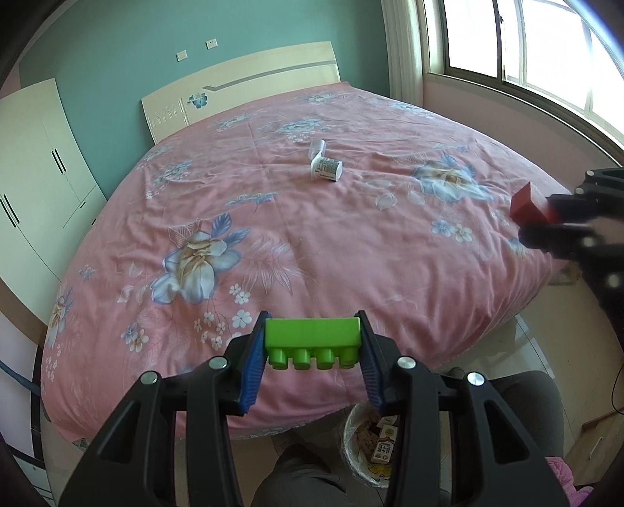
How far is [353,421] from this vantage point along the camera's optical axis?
0.438m

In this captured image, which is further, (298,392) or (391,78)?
(391,78)

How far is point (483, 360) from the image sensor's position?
659mm

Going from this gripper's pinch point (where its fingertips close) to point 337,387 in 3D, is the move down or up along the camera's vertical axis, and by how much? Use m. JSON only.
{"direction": "down", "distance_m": 0.140}

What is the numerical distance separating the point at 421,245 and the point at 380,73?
239.1cm

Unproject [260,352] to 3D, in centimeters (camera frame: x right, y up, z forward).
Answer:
(-2.3, -3.9, 9.3)

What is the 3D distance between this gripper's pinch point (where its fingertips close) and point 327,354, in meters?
0.036

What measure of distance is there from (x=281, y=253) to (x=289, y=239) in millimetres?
37

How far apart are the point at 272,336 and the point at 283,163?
2.188 feet

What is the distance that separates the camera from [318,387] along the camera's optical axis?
0.286 m

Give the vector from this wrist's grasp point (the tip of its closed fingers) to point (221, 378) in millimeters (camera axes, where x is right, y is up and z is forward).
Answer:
(-32, -6, -61)

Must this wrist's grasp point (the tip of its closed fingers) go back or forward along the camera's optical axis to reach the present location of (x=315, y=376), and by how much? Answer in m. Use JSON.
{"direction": "forward", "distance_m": 0.155}

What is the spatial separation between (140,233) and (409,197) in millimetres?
716

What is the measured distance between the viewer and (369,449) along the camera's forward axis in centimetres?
52.0

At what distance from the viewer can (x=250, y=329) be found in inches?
12.28

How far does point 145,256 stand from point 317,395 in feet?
1.638

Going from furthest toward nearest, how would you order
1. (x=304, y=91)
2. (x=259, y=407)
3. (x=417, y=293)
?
(x=304, y=91), (x=417, y=293), (x=259, y=407)

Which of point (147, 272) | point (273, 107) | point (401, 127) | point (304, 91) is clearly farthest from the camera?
point (304, 91)

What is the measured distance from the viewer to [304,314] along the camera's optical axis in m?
0.318

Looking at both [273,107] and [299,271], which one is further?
[273,107]

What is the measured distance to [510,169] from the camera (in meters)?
0.500

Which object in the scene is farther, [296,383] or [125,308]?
[125,308]

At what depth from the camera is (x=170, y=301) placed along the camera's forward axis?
1.239ft

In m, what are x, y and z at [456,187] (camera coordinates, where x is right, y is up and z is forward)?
(0.328, 0.167, 0.464)

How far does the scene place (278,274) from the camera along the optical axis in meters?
0.373

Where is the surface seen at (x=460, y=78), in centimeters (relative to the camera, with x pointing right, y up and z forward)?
(118.2, 147.1, 124.6)

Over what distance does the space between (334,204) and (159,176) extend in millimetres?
934
